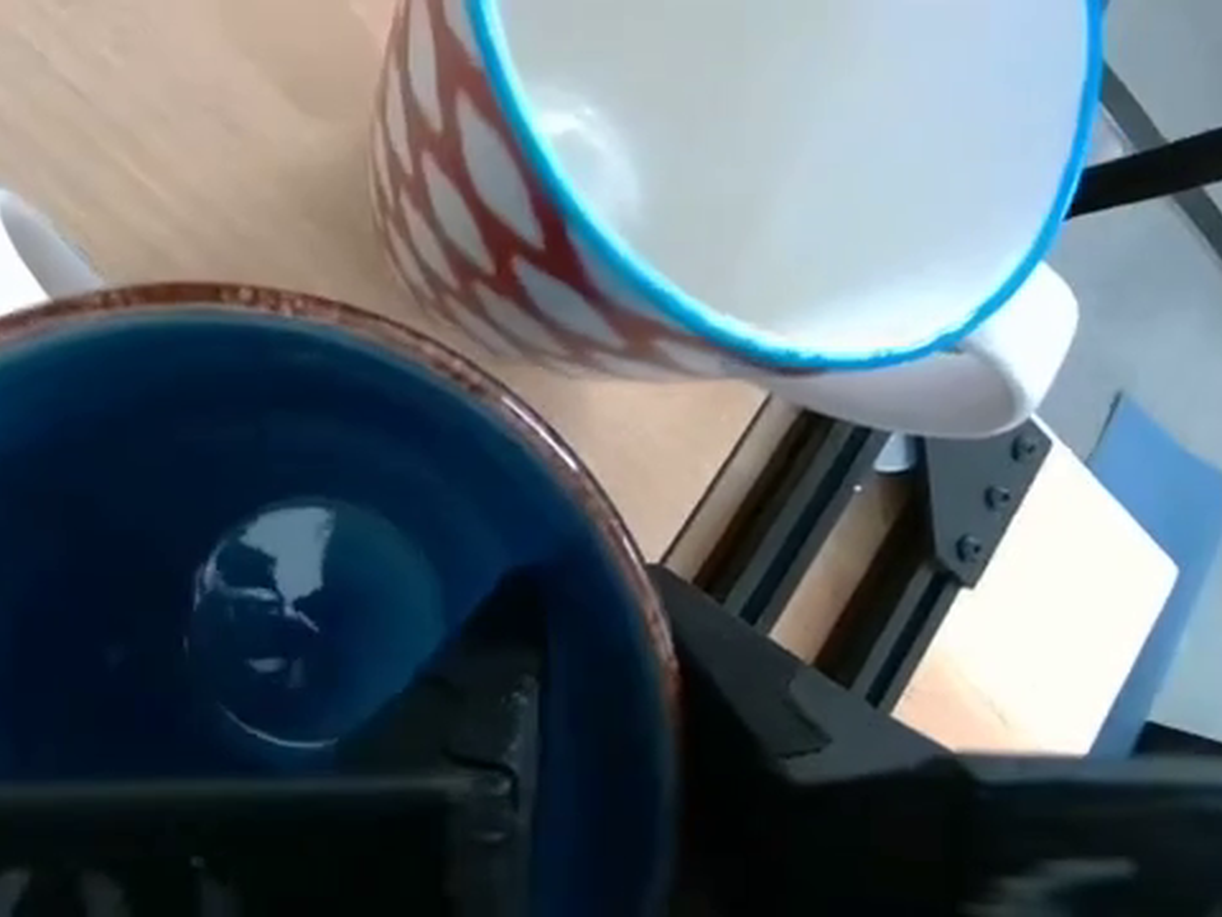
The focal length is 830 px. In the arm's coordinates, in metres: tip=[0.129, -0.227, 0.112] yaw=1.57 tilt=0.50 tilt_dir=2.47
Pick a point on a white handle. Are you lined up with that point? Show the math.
White handle: at (968, 393)
Going straight down, the gripper lands at: (448, 550)
Error right in the image ≈ 0.055 m
Error up in the image ≈ 0.028 m
Image right, in the arm's axes = (cos(yaw), sin(yaw)) = (cos(1.57), sin(1.57)) = (0.001, 1.000)
Image up, in the arm's axes = (-sin(yaw), cos(yaw)) = (-1.000, 0.001)
Move = error right × image right + error up × image up = 0.055 × (0.001, 1.000) + 0.028 × (-1.000, 0.001) = (-0.028, 0.055) m
New position = tip + move = (0.129, -0.227) + (-0.028, 0.055) = (0.101, -0.172) m
Length of the move = √((-0.028)² + 0.055²) = 0.062 m
Lined up (within 0.02 m)? 0.062 ≥ 0.02, so no
